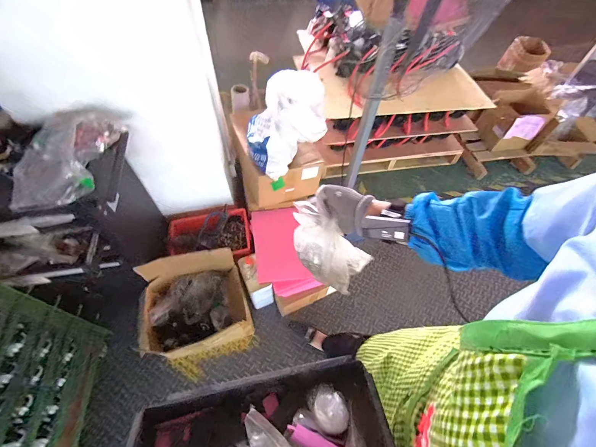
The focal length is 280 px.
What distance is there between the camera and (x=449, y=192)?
188.1 cm

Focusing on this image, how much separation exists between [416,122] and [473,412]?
1716 mm

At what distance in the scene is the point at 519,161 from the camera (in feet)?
6.270

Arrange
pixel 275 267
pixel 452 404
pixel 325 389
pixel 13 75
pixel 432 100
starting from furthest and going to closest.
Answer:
pixel 432 100, pixel 275 267, pixel 13 75, pixel 325 389, pixel 452 404

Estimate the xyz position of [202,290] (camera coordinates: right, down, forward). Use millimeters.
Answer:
(-446, 310, 1302)

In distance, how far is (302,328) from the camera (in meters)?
1.360

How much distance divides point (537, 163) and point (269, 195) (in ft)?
6.106

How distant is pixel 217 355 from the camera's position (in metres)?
1.296

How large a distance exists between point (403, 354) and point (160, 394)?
3.615 feet

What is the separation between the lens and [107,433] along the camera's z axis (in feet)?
3.691

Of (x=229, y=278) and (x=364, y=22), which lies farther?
(x=364, y=22)

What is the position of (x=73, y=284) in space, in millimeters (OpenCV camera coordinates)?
(-999, 272, 1244)

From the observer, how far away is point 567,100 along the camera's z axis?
5.965 feet

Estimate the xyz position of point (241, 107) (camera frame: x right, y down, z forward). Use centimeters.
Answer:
(-31.7, -64.8, 156.6)

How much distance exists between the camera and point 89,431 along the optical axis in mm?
1097

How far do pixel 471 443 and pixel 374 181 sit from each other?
175.0 centimetres

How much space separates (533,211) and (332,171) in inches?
59.87

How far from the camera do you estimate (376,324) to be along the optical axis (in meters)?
1.385

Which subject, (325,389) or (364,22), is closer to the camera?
(325,389)

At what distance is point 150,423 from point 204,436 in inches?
3.62

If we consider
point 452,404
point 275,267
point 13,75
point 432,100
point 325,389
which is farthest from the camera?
point 432,100

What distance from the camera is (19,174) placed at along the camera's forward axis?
0.783 metres

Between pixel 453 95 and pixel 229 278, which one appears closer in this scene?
pixel 229 278
